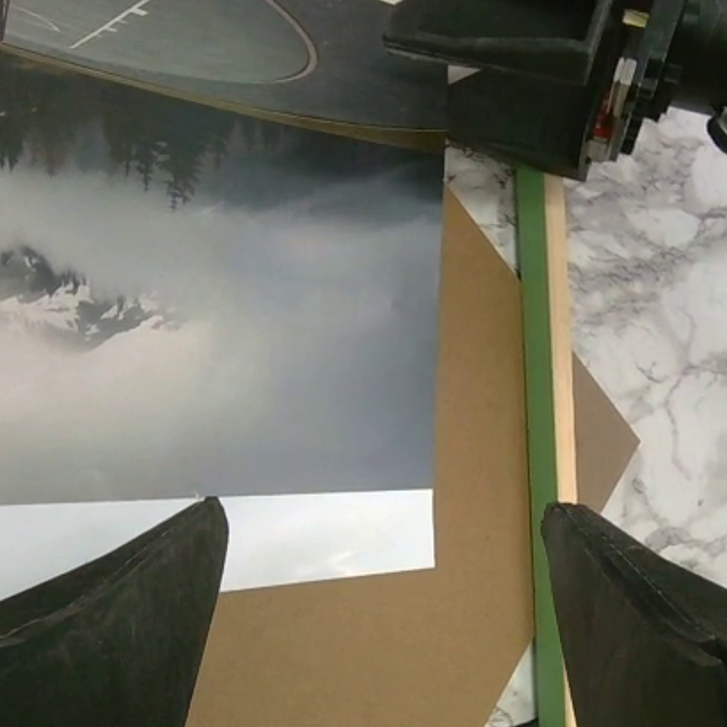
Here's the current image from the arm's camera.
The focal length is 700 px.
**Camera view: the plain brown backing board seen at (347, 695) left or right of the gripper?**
Left.

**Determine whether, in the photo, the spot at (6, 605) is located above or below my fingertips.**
Below.

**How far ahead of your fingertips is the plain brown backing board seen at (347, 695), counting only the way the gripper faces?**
~2.7 centimeters.

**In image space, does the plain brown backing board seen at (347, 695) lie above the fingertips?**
No.

